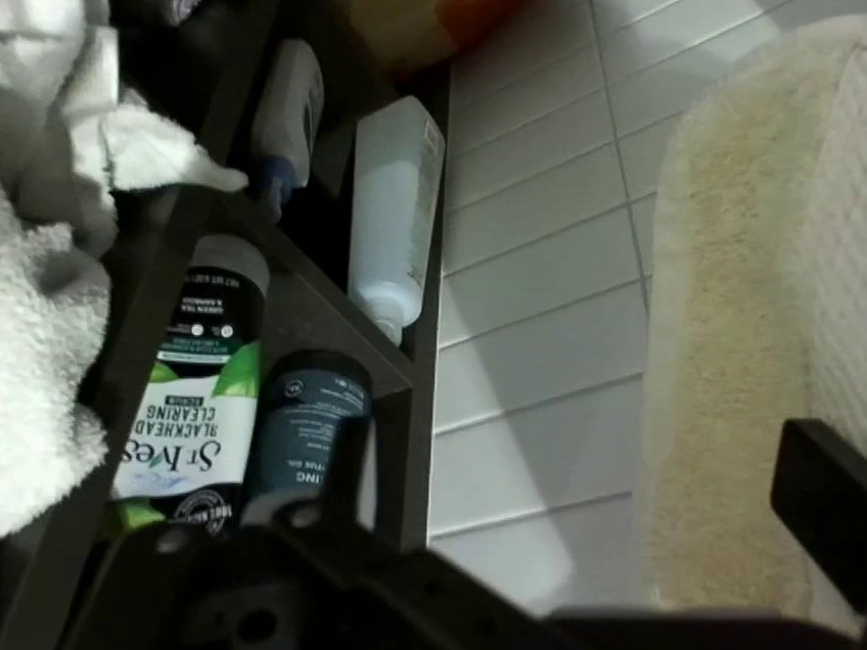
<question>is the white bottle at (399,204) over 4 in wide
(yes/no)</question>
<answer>no</answer>
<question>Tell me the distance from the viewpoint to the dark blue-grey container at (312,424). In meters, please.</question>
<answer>That's 0.425 m.</answer>
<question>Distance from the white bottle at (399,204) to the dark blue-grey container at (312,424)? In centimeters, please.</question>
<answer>~19.1 cm</answer>
